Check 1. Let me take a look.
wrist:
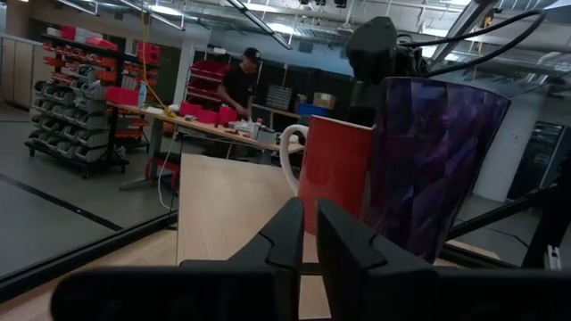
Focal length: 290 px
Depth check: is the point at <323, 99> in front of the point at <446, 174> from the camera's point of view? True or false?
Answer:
false
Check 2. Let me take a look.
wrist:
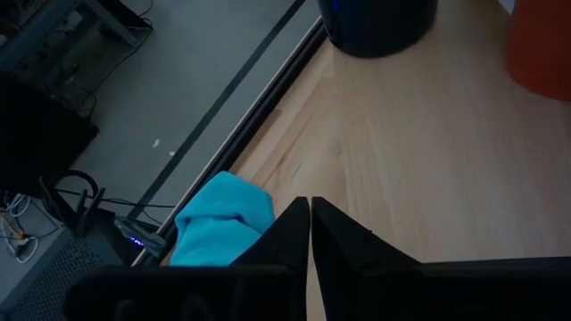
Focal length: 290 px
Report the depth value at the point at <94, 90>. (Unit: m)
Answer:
2.25 m
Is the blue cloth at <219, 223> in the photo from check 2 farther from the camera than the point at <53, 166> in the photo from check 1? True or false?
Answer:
false
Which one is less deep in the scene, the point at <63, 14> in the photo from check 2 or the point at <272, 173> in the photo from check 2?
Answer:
the point at <272, 173> in the photo from check 2
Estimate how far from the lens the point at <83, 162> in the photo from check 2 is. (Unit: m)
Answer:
1.93 m
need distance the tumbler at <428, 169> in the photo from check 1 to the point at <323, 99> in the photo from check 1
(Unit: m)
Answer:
4.57 m
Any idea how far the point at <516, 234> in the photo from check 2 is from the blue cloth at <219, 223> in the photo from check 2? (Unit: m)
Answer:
0.27 m
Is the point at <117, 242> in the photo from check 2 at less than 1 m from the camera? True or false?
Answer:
true
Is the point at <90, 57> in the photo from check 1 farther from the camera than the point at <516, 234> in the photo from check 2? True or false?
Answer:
true
